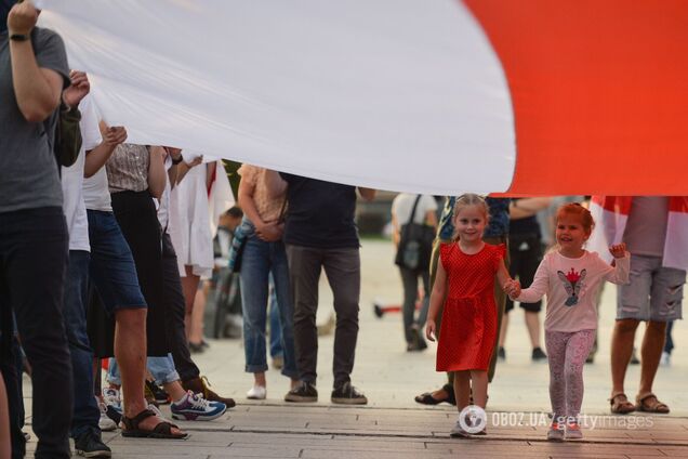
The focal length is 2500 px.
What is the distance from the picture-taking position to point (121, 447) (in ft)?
40.0

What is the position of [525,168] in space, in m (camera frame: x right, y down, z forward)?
(0.86, -0.29, 11.85)

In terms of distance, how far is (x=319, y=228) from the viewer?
54.7ft

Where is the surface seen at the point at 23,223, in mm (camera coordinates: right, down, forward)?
(-1191, -22, 9297)

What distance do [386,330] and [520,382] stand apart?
38.9 feet

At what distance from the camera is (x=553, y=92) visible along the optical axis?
11.3 meters

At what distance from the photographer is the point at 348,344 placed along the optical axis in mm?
16781

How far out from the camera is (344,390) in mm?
16500

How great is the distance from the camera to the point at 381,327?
108 ft

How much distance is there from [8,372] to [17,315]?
27.8 inches

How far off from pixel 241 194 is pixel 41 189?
8370 millimetres

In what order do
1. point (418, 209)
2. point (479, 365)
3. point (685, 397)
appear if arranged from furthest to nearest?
point (418, 209) → point (685, 397) → point (479, 365)

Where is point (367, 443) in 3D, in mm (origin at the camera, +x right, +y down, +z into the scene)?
(120, 1105, 12945)

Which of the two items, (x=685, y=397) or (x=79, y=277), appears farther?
(x=685, y=397)

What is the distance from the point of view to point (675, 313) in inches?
626

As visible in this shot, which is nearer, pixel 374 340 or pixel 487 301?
pixel 487 301

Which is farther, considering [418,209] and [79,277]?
[418,209]

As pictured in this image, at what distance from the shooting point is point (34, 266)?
9344mm

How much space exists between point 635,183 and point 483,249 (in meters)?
2.23

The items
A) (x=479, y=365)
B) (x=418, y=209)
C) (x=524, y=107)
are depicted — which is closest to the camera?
(x=524, y=107)

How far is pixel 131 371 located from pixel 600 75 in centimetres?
293

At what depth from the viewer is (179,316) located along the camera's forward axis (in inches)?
586

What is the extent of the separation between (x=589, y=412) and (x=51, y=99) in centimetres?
740
